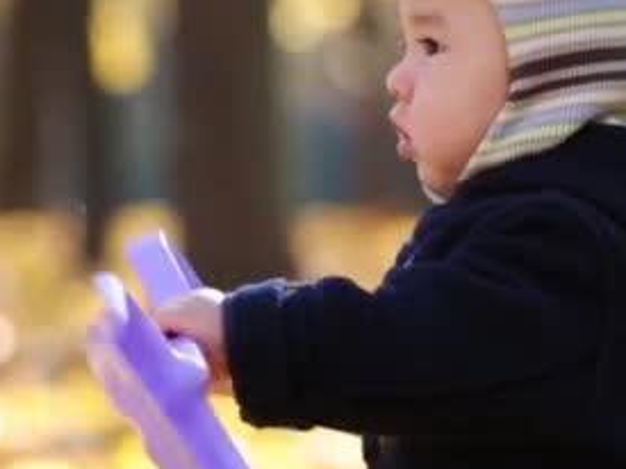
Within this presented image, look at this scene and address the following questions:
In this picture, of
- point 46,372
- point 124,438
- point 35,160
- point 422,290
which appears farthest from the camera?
point 35,160

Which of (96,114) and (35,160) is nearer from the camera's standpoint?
(96,114)

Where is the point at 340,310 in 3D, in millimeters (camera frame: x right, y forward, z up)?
(28, 2478, -77)

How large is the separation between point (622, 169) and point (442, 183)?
0.75 feet

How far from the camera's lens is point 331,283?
2.50m

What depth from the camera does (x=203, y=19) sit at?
35.1 ft

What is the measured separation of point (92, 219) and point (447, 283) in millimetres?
12467

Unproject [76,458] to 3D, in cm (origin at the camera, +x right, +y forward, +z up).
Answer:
(-71, 728, -67)

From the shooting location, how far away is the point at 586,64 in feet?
8.60

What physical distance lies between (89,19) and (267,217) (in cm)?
548

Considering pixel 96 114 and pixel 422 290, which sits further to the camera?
pixel 96 114

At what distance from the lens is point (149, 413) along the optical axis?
8.01 ft

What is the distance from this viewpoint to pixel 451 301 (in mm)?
2495

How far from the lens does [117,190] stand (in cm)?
1558

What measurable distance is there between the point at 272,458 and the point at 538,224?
4.73m

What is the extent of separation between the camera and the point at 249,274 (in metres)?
10.6

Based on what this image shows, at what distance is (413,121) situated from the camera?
2.72 meters

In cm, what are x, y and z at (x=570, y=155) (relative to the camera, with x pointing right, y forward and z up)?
(28, 263, 8)

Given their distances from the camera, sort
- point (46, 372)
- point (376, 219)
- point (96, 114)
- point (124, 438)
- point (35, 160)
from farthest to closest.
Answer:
1. point (376, 219)
2. point (35, 160)
3. point (96, 114)
4. point (46, 372)
5. point (124, 438)

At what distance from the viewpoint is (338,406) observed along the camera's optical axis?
250 cm

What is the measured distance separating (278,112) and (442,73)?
8.15 m

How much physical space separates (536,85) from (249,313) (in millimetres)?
417

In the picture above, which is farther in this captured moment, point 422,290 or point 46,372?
point 46,372
